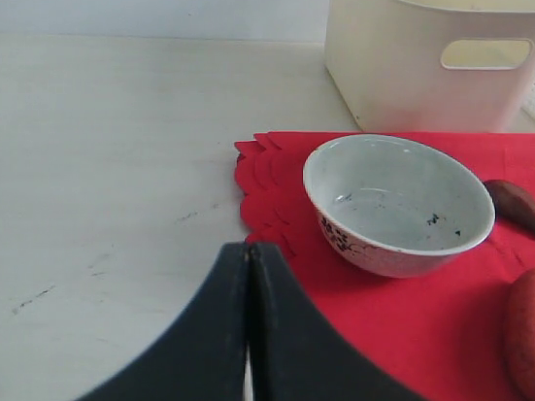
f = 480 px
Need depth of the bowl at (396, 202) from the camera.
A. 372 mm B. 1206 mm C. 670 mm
A.
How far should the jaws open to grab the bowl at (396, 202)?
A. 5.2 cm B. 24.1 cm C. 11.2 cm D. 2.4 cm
C.
